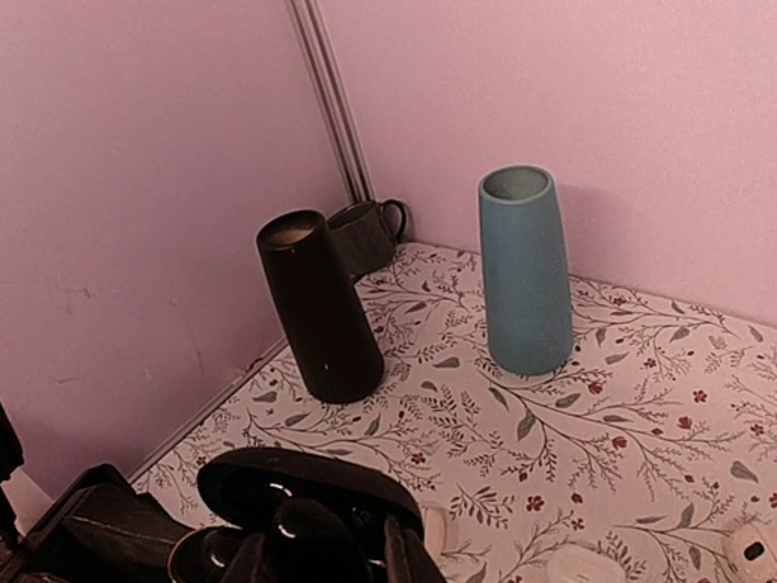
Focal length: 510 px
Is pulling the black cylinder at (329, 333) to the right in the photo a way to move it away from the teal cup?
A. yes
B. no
B

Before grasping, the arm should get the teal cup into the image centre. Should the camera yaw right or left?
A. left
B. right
B

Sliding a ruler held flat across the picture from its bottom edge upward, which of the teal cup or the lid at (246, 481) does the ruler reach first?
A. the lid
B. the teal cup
A

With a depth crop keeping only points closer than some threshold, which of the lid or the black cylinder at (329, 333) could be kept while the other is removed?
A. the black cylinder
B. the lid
B

